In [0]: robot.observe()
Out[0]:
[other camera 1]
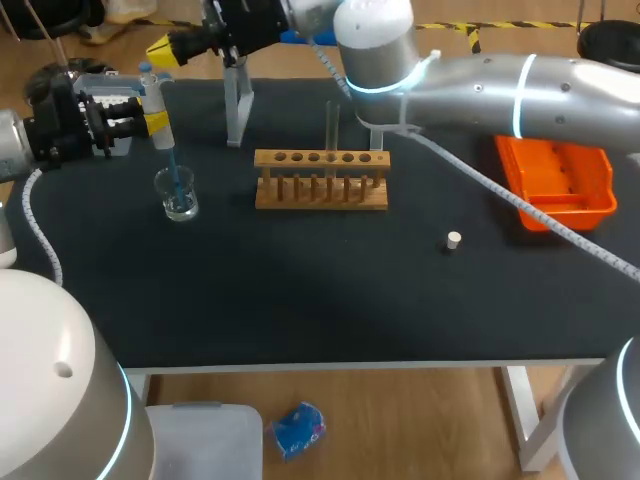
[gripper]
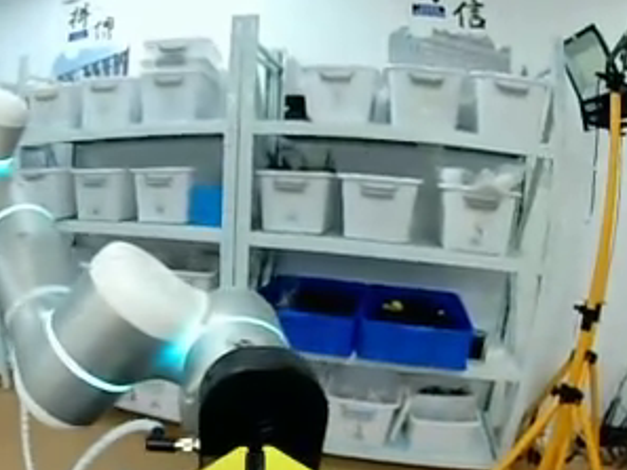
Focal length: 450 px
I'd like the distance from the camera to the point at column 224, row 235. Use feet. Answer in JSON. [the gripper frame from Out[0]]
{"value_ft": 5.4}
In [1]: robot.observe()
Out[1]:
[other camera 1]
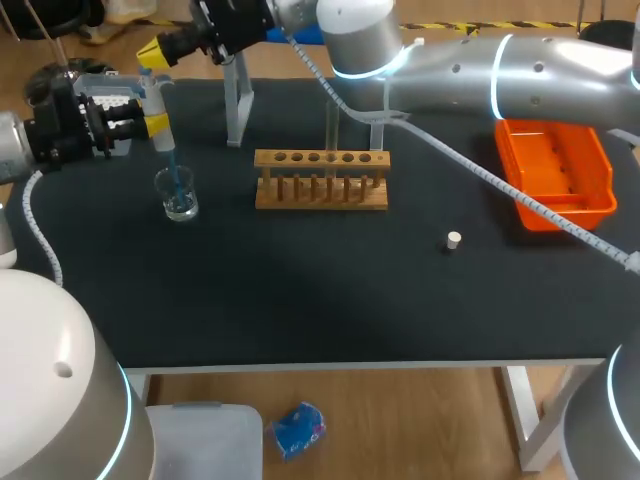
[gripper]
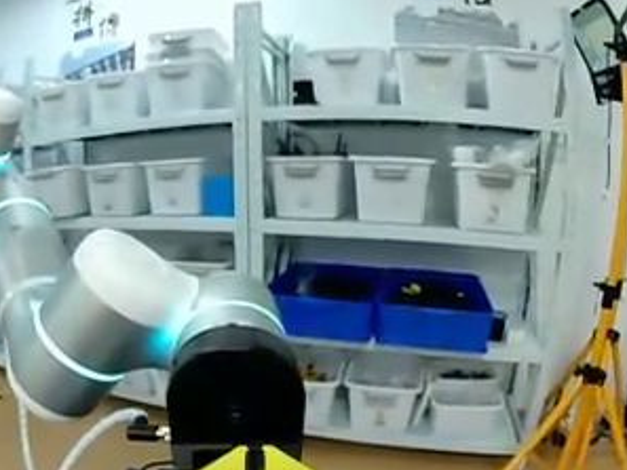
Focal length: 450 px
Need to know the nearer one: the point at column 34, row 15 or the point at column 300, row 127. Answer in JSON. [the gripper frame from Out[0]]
{"value": "point at column 300, row 127"}
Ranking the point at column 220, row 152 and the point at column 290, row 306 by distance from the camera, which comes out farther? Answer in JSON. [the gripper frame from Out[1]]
{"value": "point at column 220, row 152"}
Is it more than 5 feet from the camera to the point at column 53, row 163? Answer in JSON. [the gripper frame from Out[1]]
{"value": true}
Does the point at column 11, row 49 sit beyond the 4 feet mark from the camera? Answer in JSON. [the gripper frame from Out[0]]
{"value": true}
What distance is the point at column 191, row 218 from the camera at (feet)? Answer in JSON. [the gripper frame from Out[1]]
{"value_ft": 5.6}
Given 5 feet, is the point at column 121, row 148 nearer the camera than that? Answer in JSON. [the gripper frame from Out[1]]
{"value": false}
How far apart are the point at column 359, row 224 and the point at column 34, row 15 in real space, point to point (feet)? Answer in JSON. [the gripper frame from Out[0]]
{"value_ft": 8.4}
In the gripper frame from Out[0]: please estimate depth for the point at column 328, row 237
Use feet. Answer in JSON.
{"value_ft": 5.3}
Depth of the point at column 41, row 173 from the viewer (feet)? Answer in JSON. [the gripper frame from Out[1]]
{"value_ft": 5.7}
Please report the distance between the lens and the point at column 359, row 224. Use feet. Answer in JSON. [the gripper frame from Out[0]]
{"value_ft": 5.3}
